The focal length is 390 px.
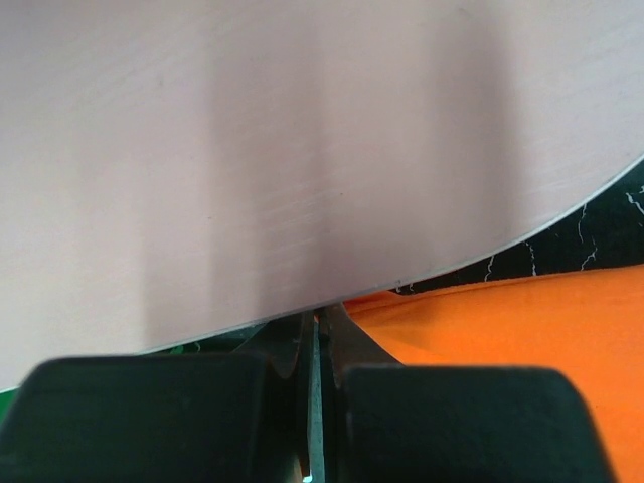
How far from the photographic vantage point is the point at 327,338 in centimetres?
9.2

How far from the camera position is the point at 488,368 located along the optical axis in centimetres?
3.4

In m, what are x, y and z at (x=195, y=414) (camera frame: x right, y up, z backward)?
(-0.010, -0.014, -0.031)

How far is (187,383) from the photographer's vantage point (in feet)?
0.11

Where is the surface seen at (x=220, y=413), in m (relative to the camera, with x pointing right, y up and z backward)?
(-0.008, -0.014, -0.032)

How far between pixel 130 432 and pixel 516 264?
25.6 cm

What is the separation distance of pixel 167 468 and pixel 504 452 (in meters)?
0.03

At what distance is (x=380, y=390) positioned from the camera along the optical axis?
3.3 cm

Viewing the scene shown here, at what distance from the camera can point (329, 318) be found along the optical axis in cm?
10.5

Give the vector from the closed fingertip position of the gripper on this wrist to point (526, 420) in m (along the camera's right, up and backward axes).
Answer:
(0.018, 0.005, 0.118)

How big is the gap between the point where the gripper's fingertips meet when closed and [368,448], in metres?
0.12

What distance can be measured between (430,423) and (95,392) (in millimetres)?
28

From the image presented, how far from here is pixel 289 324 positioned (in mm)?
101

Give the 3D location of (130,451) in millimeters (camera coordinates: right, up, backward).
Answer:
(-15, -16, -30)

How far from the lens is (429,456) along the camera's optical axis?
0.03 meters

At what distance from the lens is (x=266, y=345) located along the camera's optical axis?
0.09 metres

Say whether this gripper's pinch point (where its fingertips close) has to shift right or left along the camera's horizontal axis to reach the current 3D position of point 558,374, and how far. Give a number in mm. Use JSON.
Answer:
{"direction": "right", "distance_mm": 23}

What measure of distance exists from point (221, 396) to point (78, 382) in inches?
0.49

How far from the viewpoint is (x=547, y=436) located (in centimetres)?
3.0
